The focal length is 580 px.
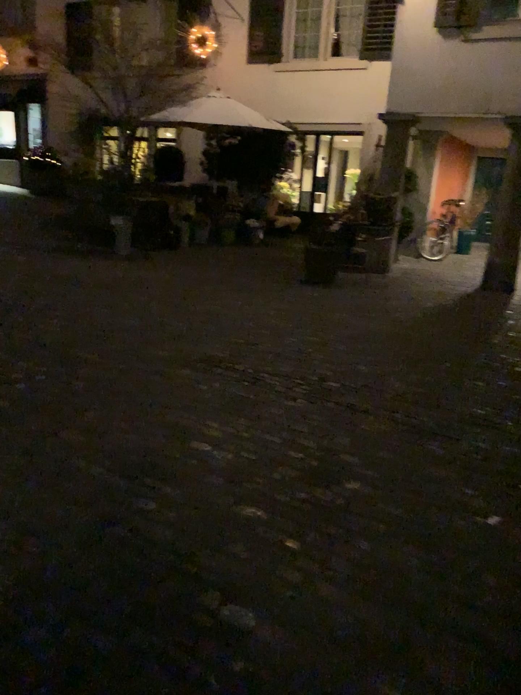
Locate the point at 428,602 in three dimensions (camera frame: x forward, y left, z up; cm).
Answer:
(186, -55, -85)

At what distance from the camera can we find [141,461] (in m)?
2.60

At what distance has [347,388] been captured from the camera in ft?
12.4

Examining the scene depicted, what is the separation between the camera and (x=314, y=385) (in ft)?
12.4

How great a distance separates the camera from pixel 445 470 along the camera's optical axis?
9.34 feet

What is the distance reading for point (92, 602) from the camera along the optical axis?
1731 millimetres

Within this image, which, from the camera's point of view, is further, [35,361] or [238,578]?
[35,361]

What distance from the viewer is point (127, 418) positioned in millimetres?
3012

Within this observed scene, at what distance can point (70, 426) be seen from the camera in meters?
2.84

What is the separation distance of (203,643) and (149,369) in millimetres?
2245

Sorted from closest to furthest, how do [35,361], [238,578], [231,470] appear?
[238,578], [231,470], [35,361]

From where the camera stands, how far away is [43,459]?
2.51 meters

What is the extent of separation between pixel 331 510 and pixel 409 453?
30.9 inches

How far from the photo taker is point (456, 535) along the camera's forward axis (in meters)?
2.28

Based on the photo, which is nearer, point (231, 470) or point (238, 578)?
point (238, 578)

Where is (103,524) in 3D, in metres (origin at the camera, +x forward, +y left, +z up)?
(2.12, 0.57, -0.68)

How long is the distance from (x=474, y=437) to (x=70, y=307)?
133 inches

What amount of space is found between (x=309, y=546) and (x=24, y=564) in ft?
3.21

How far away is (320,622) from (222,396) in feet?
5.93

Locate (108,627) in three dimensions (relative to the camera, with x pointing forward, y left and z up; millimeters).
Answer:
(1657, 434, -826)

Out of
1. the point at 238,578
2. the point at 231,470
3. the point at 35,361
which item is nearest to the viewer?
the point at 238,578

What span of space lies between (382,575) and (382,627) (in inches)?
9.7

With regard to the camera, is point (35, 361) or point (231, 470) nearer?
point (231, 470)
